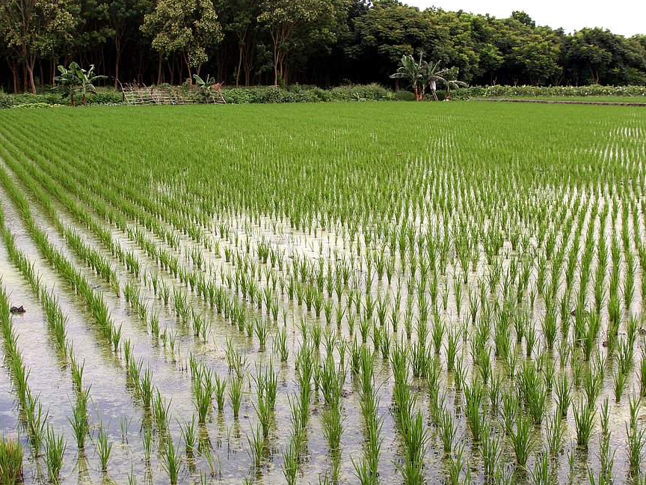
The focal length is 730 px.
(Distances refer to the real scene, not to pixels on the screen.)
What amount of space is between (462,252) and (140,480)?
12.4 feet

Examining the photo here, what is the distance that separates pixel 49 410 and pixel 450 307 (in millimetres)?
2565

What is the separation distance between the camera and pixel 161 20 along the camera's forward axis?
1534 inches

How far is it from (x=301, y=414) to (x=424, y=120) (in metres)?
20.3

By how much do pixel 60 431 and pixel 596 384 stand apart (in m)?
2.37

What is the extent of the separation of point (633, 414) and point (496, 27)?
57.7 metres

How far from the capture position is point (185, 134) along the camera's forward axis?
17583 mm

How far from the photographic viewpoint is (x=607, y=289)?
513 cm

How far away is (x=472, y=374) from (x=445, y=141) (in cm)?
1270

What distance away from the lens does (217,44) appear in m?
44.8

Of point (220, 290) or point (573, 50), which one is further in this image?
point (573, 50)

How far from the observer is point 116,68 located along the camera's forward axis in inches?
1774

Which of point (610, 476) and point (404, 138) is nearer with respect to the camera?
point (610, 476)

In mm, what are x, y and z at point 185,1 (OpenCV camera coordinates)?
(-7403, -12908, 39019)

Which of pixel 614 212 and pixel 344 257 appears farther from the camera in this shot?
pixel 614 212

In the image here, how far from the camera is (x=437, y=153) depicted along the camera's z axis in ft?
44.3

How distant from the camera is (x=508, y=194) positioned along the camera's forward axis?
8.71m

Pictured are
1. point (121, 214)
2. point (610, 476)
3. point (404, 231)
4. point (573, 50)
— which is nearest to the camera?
point (610, 476)

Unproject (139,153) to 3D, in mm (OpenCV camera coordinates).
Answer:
(-3383, -1636, 13489)

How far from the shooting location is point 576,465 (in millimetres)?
2784

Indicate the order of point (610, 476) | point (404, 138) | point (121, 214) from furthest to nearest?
1. point (404, 138)
2. point (121, 214)
3. point (610, 476)

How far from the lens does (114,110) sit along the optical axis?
29161 mm

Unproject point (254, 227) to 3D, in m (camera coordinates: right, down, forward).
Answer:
(-0.69, -0.16, 7.43)
